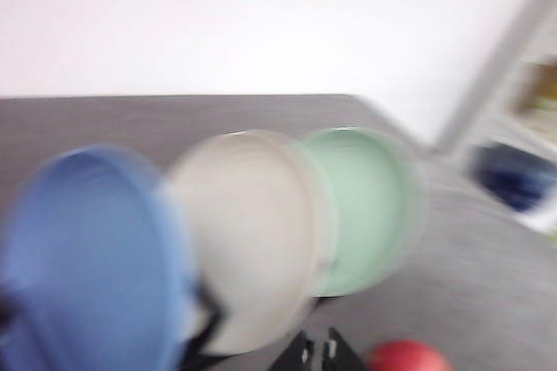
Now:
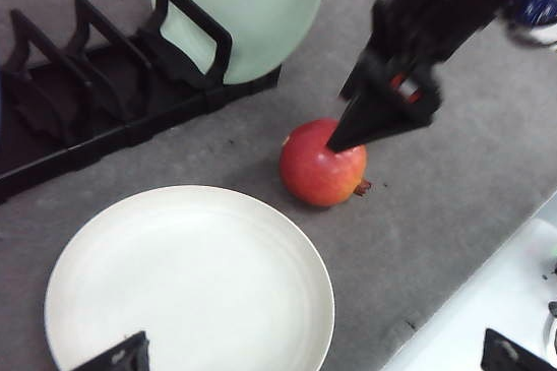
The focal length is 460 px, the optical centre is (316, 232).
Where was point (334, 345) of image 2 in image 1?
out of view
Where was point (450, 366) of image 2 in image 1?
out of view
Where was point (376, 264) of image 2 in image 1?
out of view
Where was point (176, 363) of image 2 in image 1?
out of view
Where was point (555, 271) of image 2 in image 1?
out of view
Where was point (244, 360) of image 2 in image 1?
out of view
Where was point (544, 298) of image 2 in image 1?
out of view
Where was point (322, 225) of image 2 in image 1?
out of view
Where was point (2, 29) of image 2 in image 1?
hidden
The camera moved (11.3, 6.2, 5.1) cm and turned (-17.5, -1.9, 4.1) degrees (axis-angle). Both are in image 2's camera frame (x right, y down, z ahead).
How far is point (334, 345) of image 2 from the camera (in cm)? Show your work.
Match in image 1: out of view, so can't triangulate
Depth ≈ 37.8 cm
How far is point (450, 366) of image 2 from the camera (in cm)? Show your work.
Match in image 1: out of view, so can't triangulate
Depth ≈ 39.8 cm
